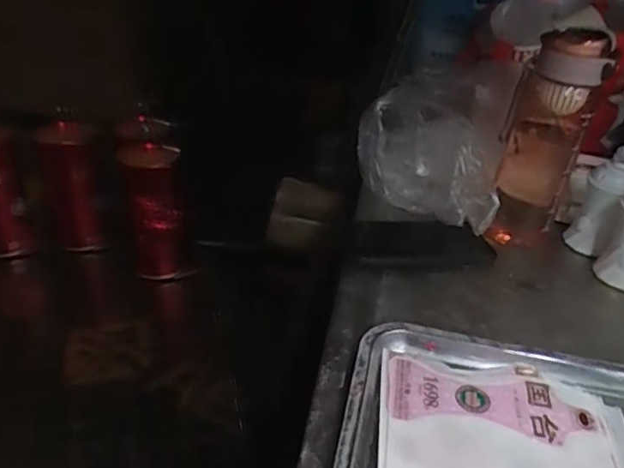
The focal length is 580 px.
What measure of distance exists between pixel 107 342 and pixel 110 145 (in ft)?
0.793

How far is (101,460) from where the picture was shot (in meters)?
0.555

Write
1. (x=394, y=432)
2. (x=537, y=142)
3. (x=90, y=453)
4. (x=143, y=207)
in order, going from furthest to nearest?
(x=143, y=207)
(x=537, y=142)
(x=90, y=453)
(x=394, y=432)

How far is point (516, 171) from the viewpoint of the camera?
2.108ft

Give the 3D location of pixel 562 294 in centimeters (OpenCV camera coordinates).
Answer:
(26.1, 6.3, 61.3)

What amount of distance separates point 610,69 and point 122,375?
1.992 ft

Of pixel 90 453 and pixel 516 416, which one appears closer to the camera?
pixel 516 416

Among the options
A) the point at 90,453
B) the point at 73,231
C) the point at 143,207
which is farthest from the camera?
the point at 73,231

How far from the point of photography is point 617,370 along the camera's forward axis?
0.477 metres

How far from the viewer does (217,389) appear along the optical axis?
633 mm

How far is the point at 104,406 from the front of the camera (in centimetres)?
62.0

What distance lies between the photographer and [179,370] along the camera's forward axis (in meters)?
0.662

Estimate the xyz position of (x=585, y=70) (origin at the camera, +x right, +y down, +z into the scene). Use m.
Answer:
(0.269, -0.160, 0.577)

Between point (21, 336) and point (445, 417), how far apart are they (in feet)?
2.216

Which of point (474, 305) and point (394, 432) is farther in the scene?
point (474, 305)

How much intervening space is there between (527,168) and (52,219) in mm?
721

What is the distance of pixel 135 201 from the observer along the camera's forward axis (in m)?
0.820

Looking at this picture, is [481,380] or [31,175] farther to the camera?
[31,175]

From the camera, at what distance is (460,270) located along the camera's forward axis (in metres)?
0.622

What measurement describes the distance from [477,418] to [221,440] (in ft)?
0.849

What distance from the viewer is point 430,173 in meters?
0.678

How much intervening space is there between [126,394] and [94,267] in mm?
313

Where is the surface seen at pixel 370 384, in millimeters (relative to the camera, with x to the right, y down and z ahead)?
(45, 115, 446)
